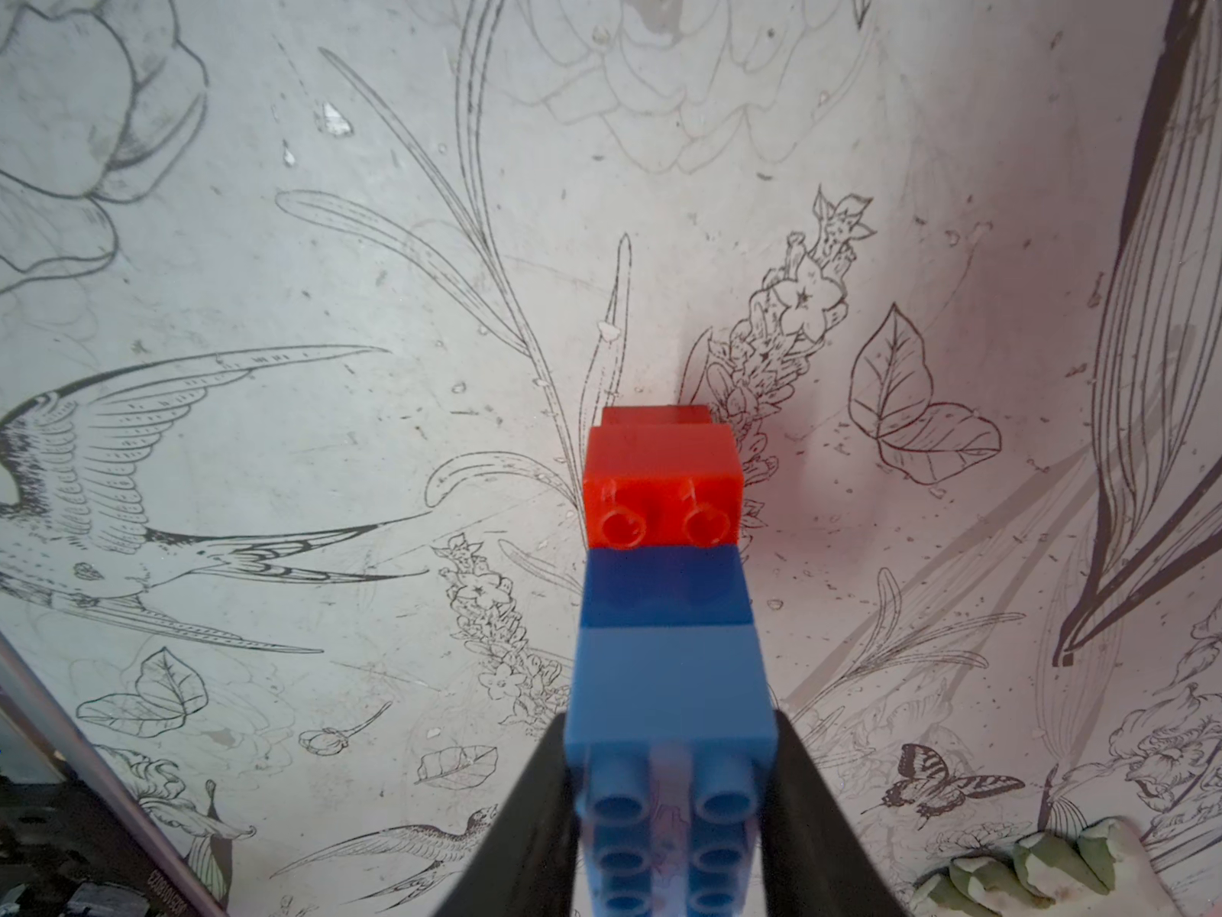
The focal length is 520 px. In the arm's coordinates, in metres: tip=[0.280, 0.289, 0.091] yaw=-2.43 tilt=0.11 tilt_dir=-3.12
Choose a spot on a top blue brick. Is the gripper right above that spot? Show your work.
Top blue brick: pixel (670, 682)
Spot straight below the gripper: (670, 744)
Offset right in the image ≈ 0.000 m
Offset up in the image ≈ 0.017 m
Image right, in the arm's axes = (cos(yaw), sin(yaw)) = (cos(-2.43), sin(-2.43)) = (-0.757, -0.653)
Image up, in the arm's axes = (-sin(yaw), cos(yaw)) = (0.653, -0.757)
Move = offset right · image right + offset up · image up = 0.000 · (-0.757, -0.653) + 0.017 · (0.653, -0.757) = (0.011, -0.013) m
New position = tip + move = (0.280, 0.289) + (0.011, -0.013) = (0.291, 0.276) m
Length of the move = √(0.011² + (-0.013)²) = 0.017 m
Lined up (within 0.02 m)? 0.017 < 0.02, so yes
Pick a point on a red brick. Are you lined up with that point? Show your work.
Red brick: pixel (663, 491)
Spot straight below the gripper: (670, 744)
Offset right in the image ≈ 0.000 m
Offset up in the image ≈ 0.033 m
Image right, in the arm's axes = (cos(yaw), sin(yaw)) = (cos(-2.43), sin(-2.43)) = (-0.757, -0.653)
Image up, in the arm's axes = (-sin(yaw), cos(yaw)) = (0.653, -0.757)
Move = offset right · image right + offset up · image up = 0.000 · (-0.757, -0.653) + 0.033 · (0.653, -0.757) = (0.022, -0.025) m
New position = tip + move = (0.280, 0.289) + (0.022, -0.025) = (0.302, 0.264) m
Length of the move = √(0.022² + (-0.025)²) = 0.033 m
Lined up (within 0.02 m)? 0.033 ≥ 0.02, so no
